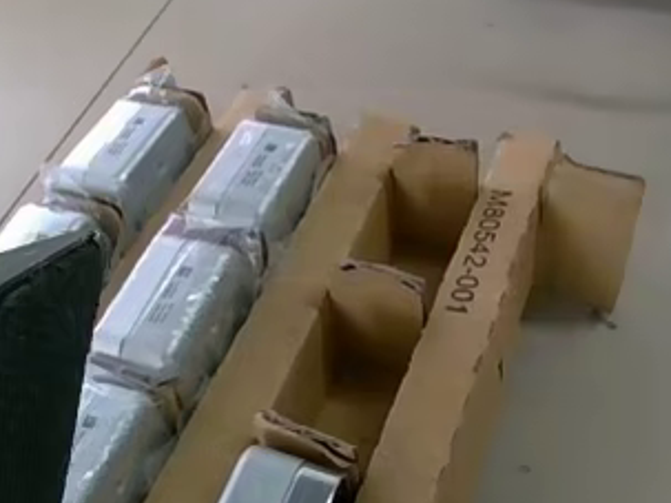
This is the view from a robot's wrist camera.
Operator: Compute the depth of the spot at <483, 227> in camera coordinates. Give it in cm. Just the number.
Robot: 23.2
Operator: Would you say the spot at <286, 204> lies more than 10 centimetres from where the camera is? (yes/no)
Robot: Yes.
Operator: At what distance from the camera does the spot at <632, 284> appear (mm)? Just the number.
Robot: 255
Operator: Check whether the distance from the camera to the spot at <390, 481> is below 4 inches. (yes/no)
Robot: No.
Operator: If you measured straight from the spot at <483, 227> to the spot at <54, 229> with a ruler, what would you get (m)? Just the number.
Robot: 0.115
